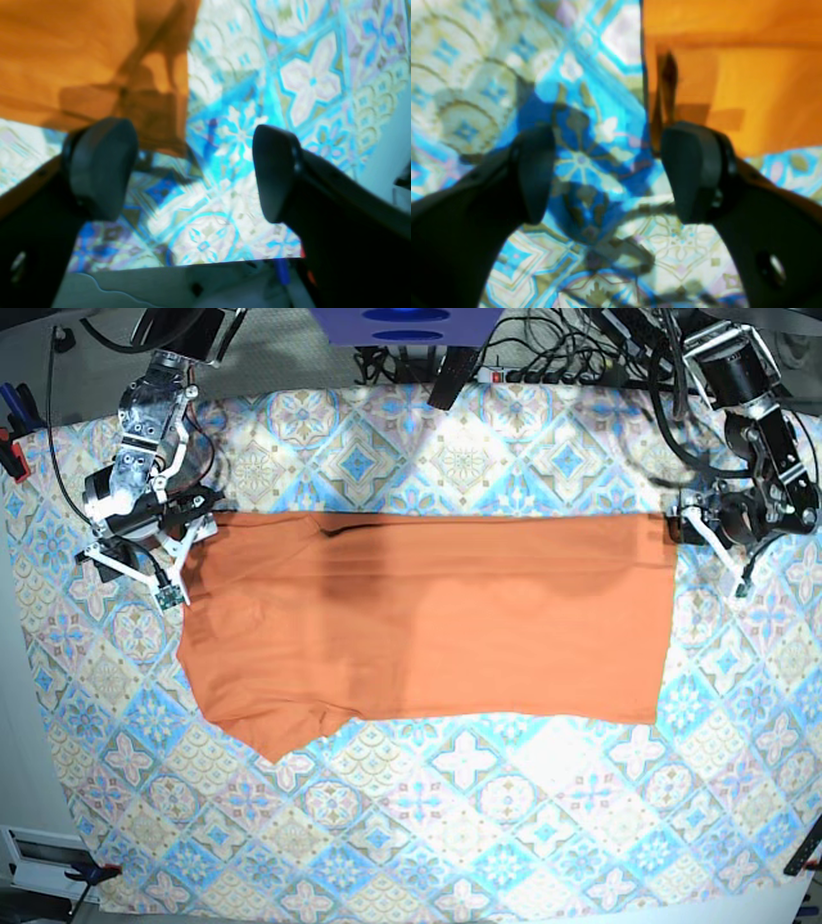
[request] the shirt at (40,64) further than 20 cm from cam
(Y/N)
[reply] N
[request] the point at (76,110) further than 7 cm from cam
(Y/N)
[reply] Y
[request] the point at (284,248) further than 13 cm from cam
(Y/N)
[reply] Y
[request] the point at (158,150) further than 30 cm from cam
(Y/N)
[reply] N
[request] the point at (87,261) further than 8 cm from cam
(Y/N)
[reply] Y
